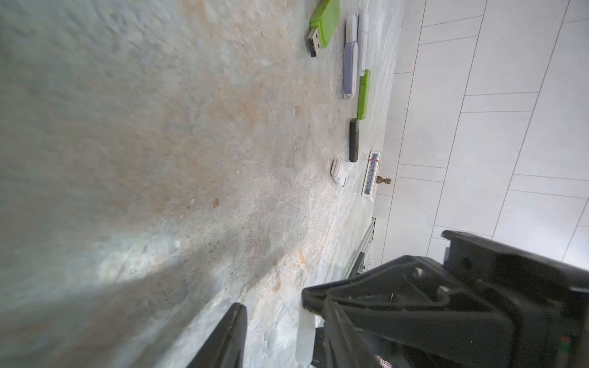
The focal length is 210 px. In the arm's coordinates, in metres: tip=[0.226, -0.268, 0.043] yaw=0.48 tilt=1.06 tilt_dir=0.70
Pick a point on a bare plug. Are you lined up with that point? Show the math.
Bare plug: at (321, 25)
Spot straight below the gripper: (239, 286)
Error right in the image ≈ 0.084 m
Error up in the image ≈ 0.137 m
Image right, in the arm's axes = (cos(yaw), sin(yaw)) = (cos(0.48), sin(0.48)) = (0.887, 0.462)
Image up, in the arm's axes = (-sin(yaw), cos(yaw)) = (-0.462, 0.887)
Move = error right * image right + error up * image up = 0.084 * (0.887, 0.462) + 0.137 * (-0.462, 0.887) = (0.011, 0.160) m
Goal = tip + move = (0.226, -0.268) + (0.011, 0.160) = (0.237, -0.108) m
Distance to move = sqrt(0.011^2 + 0.160^2) = 0.160 m
Lined up (within 0.02 m)? 0.160 >= 0.02, so no
